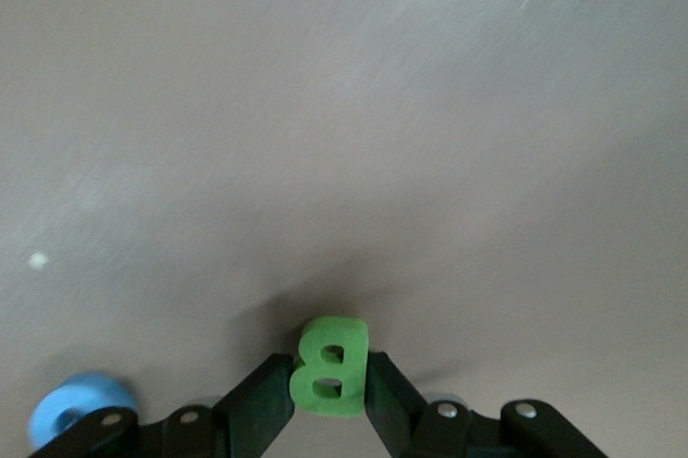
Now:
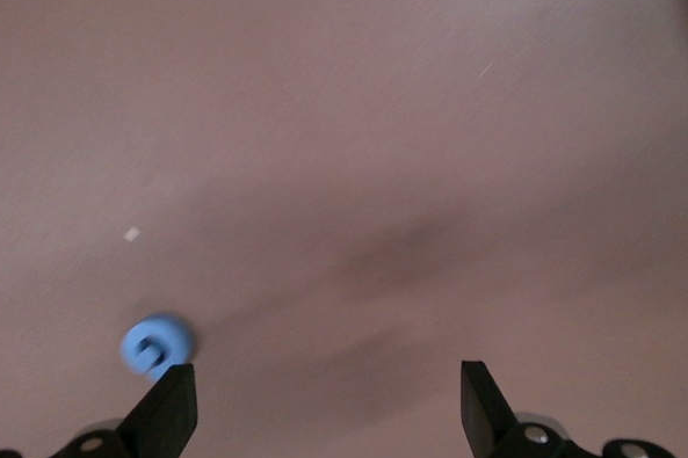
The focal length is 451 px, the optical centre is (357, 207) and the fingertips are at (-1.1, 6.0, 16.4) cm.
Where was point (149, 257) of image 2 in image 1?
[65, 293]
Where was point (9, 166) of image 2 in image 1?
out of view
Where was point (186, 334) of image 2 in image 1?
[126, 400]
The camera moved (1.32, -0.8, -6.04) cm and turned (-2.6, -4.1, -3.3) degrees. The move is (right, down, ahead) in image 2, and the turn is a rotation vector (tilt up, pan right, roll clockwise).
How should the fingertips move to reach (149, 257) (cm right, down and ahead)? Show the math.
In image 1: (65, 293)
Lens distortion: small
With the camera's turn undone = (65, 293) rotated by (2.6, 4.1, 3.3) degrees = (107, 254)
Parallax in x = 107 - 149 = -42 px
Pixels from centre = 107 - 357 = -250 px
Depth = (focal length * move right - pixels from centre * move ahead) / parallax = (451 * 1.32 - (-250) * (-6.04)) / (-42) = (595.32 - 1510) / (-42) = -914.68 / (-42) = 21.8 cm
Right of the camera ≈ -10.2 cm
Down from the camera ≈ 2.5 cm
From the fingertips = (right, down, depth) - fingertips = (-10.2, 2.5, 21.8) - (-1.1, 6.0, 16.4) = (-9.1, -3.5, 5.4) cm
Between the fingers? no
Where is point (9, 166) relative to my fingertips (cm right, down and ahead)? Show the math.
In image 1: out of view, so can't triangulate
Estimated depth ≈ 21.7 cm
Right of the camera ≈ -17.0 cm
Down from the camera ≈ -2.0 cm
From the fingertips = (right, down, depth) - fingertips = (-17.0, -2.0, 21.7) - (-1.1, 6.0, 16.4) = (-15.9, -8.0, 5.3) cm
Between the fingers? no
